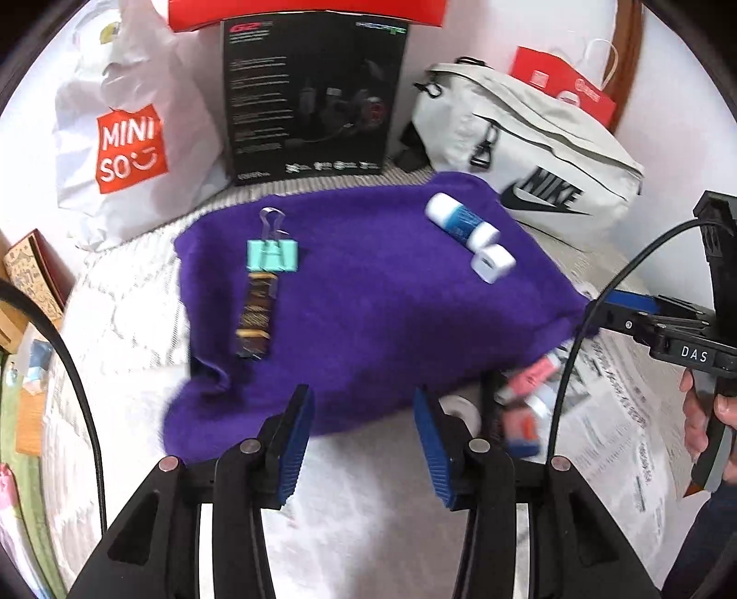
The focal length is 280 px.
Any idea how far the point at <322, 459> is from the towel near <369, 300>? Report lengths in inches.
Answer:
About 5.0 inches.
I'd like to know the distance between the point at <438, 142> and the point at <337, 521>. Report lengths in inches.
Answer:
About 16.8 inches.
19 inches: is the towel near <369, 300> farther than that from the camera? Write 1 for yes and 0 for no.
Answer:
0
